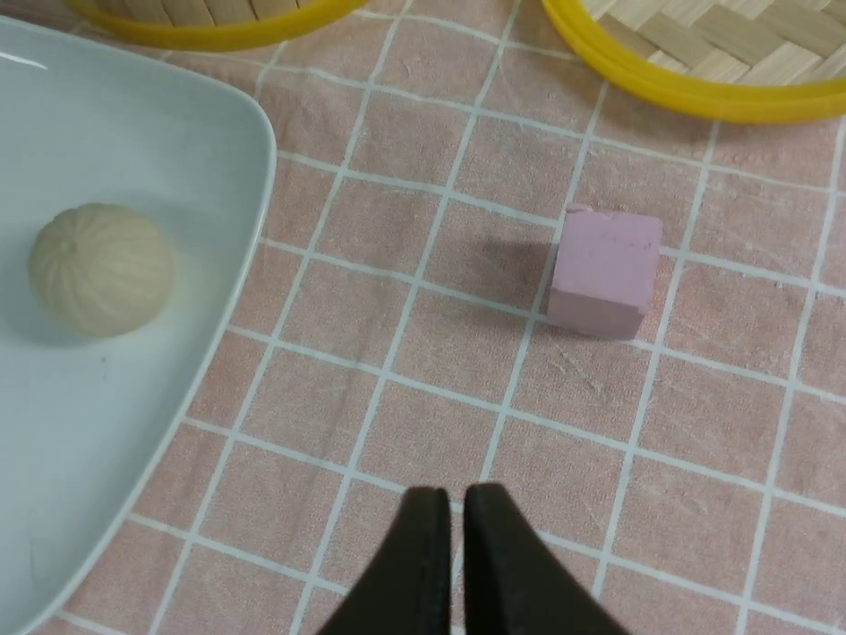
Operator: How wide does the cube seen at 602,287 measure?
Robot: 1.3 inches
